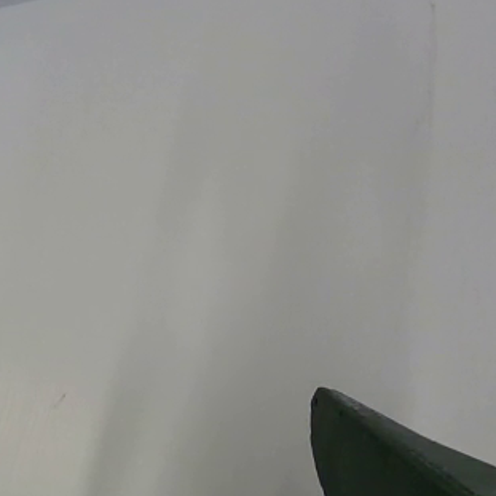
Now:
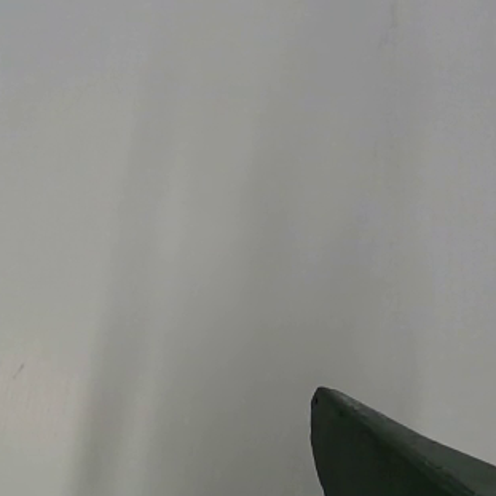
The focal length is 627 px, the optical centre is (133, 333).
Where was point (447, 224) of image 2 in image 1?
[476, 294]
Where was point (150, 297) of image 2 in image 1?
[191, 341]
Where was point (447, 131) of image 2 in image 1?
[479, 208]
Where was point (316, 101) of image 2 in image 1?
[357, 171]
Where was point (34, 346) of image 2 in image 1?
[76, 379]
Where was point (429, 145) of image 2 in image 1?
[462, 220]
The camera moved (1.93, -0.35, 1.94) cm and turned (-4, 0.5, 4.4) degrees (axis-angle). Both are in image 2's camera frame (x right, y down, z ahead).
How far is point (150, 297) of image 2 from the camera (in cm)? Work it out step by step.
Match in image 1: (191, 341)
Lens distortion: small
With the camera's turn undone = (191, 341) rotated by (4, -0.5, -4.4) degrees = (184, 293)
Shift in x = 184 - 150 = 34 px
Pixels from centre = 184 - 133 = 51 px
Depth = (focal length × move right - pixels from centre × move ahead) / shift = (627 × 1.93 - 51 × 1.94) / 34 = (1210.11 - 98.94) / 34 = 1111.17 / 34 = 32.7 cm
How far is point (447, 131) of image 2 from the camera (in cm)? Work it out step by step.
Match in image 1: (479, 208)
Lens distortion: small
With the camera's turn undone = (479, 208) rotated by (4, -0.5, -4.4) degrees = (466, 136)
Shift in x = 466 - 447 = 19 px
Pixels from centre = 466 - 133 = 333 px
Depth = (focal length × move right - pixels from centre × move ahead) / shift = (627 × 1.93 - 333 × 1.94) / 19 = (1210.11 - 646.02) / 19 = 564.09 / 19 = 29.7 cm
